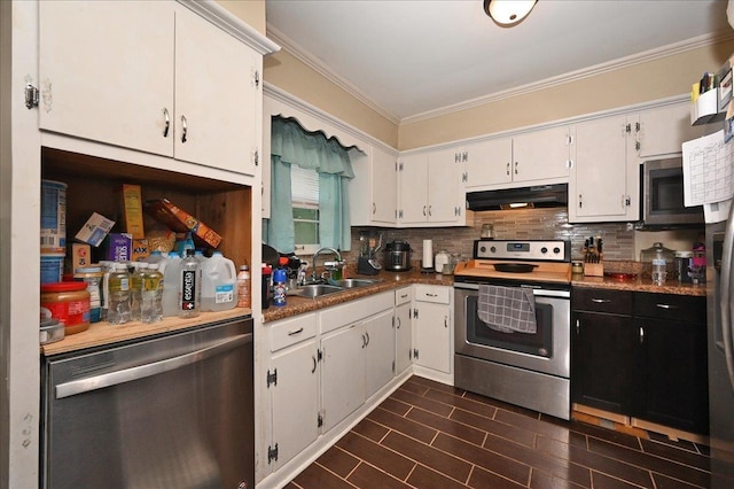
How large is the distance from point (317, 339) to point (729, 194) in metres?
1.99

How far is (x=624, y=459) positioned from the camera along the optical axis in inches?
67.1

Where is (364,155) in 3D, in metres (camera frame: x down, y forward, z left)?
(-0.85, 2.84, 0.03)

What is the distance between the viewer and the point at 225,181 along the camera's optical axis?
132cm

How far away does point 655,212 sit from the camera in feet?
6.79

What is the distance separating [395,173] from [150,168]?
2444 mm

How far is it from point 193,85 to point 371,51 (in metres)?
1.56

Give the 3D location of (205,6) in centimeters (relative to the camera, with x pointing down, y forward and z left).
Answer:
(-94, 116, 63)

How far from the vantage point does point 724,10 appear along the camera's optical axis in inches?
73.6

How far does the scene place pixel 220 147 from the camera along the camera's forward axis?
127cm

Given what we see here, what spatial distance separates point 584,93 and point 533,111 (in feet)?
1.28

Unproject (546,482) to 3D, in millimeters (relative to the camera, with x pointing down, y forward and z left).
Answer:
(1244, 1545, -938)

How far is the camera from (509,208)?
2.83 meters

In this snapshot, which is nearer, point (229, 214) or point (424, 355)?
point (229, 214)

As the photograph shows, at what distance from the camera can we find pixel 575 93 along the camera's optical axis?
103 inches

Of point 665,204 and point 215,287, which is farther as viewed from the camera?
point 665,204

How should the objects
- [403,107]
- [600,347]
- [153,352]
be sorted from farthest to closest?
[403,107], [600,347], [153,352]

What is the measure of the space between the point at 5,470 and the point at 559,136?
342 centimetres

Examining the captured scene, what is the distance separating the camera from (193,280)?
1.24 meters

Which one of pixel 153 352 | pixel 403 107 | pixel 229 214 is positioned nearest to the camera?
pixel 153 352

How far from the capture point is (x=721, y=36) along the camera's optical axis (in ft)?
6.84

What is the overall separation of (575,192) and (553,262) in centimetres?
59
